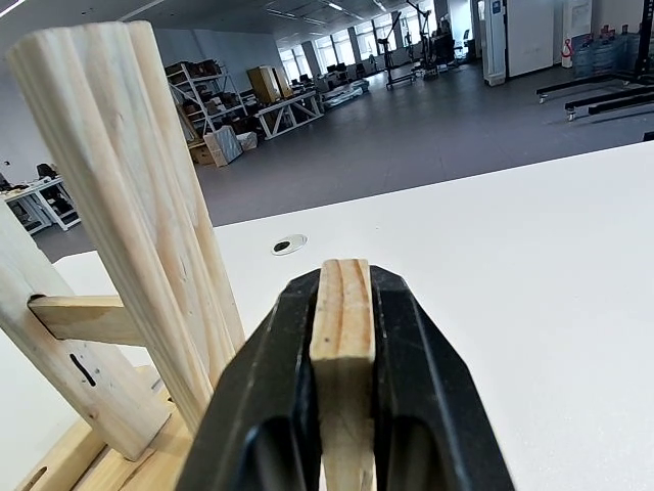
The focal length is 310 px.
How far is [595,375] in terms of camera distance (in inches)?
8.19

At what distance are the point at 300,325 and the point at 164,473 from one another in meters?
0.236

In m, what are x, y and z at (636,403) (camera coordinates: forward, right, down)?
(0.187, 0.182, 0.089)

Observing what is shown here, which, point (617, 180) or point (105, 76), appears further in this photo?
point (617, 180)

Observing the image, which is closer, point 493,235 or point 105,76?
point 105,76

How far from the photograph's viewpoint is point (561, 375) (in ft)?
0.702

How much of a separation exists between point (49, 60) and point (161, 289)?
7.2 centimetres

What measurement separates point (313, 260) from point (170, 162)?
0.323m

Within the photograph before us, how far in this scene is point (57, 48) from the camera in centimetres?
8.1

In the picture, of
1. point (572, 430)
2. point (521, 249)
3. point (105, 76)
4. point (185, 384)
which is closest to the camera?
point (105, 76)

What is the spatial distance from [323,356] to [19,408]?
0.457m

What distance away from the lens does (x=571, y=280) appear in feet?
0.915

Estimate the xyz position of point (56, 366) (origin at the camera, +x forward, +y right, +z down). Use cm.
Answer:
(18.7, -17.2, 6.5)

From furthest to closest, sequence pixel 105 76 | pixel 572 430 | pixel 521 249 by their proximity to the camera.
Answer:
pixel 521 249 → pixel 572 430 → pixel 105 76

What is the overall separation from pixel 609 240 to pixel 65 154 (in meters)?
0.407

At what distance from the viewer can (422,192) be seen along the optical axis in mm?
508

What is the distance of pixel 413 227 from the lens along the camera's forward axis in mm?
427

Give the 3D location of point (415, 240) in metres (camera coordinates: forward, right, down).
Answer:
(0.400, 0.096, -0.024)

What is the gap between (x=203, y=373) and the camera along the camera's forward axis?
0.431 ft

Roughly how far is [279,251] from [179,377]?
14.10 inches

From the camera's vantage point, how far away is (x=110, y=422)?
21.3 cm

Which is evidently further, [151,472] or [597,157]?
[597,157]

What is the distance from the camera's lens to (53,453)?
237mm
